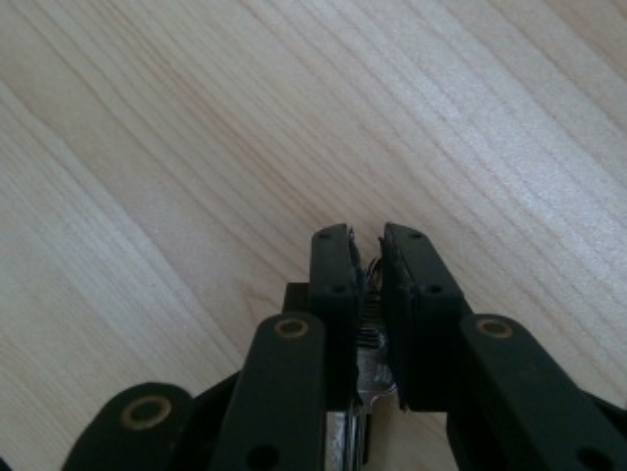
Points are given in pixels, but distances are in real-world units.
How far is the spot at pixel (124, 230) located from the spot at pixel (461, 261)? 98mm.
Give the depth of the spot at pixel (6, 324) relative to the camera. 139mm.
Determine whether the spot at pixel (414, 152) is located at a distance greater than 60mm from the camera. Yep.
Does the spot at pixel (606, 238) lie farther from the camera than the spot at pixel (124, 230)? Nope.
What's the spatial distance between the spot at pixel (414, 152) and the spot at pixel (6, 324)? 137mm.
